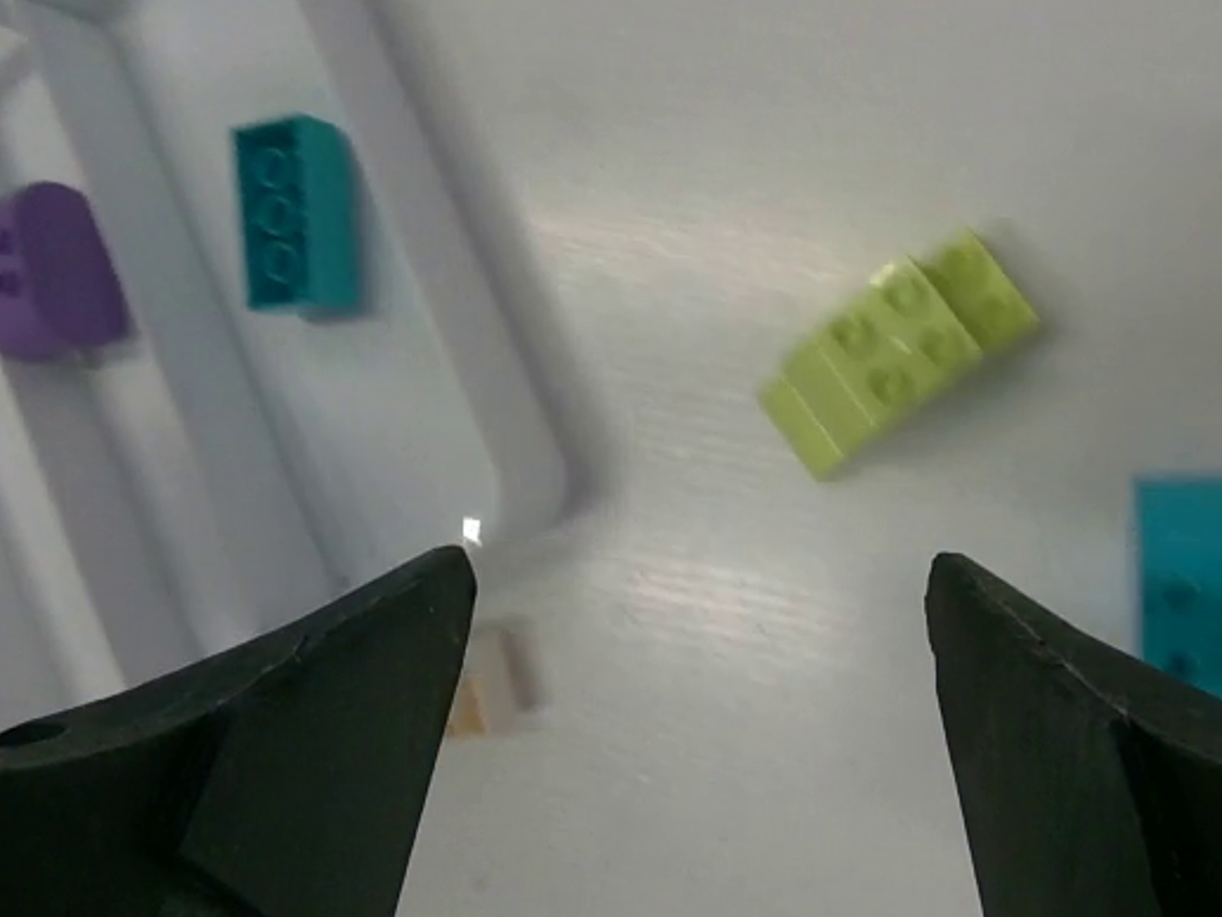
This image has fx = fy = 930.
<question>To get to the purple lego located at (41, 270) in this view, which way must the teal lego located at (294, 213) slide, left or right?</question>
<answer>left</answer>
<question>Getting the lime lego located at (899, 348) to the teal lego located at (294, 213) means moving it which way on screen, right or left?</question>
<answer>left</answer>
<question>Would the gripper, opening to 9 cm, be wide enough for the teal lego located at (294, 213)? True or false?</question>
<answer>true</answer>
